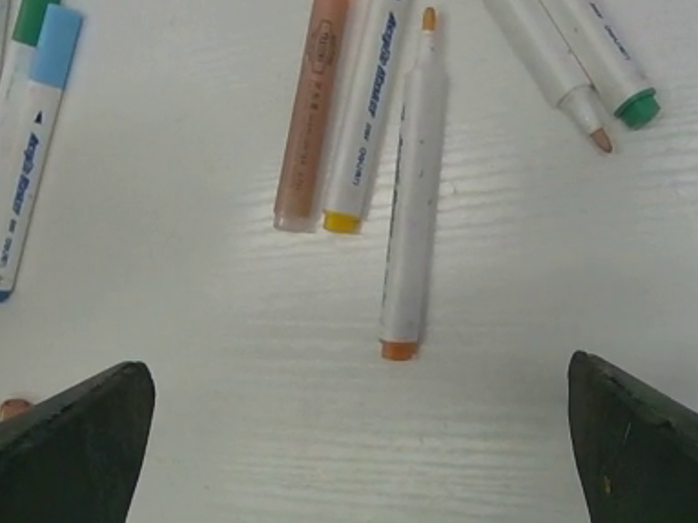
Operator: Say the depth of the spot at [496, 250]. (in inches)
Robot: 8.9
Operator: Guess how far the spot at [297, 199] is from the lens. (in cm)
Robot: 24.3
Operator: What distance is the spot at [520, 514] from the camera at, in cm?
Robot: 22.6
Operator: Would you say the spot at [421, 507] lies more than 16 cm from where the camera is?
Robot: yes
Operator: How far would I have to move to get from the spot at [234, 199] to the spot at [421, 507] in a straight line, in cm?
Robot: 12.6
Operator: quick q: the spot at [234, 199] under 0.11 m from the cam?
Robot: no
